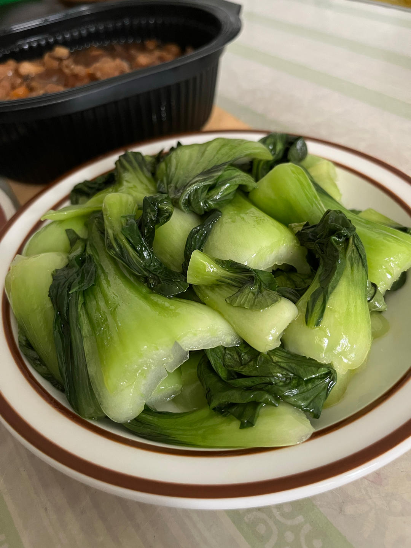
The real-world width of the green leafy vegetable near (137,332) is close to 53 millimeters.
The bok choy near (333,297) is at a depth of 229 millimeters.
